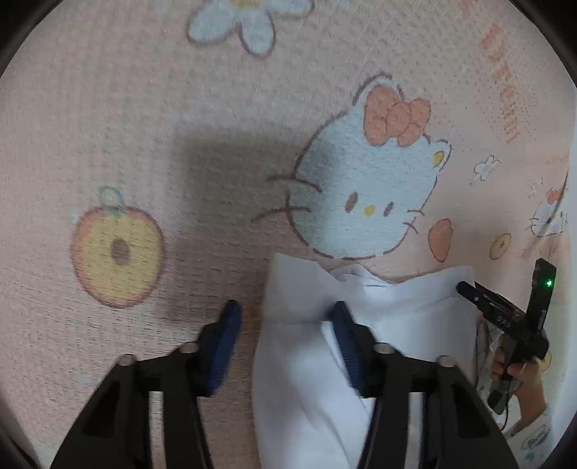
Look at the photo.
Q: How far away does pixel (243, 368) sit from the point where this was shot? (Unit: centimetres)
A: 13.0 centimetres
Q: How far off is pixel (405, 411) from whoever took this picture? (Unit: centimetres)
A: 3.9 centimetres
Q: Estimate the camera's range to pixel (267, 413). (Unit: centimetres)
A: 11.1 centimetres
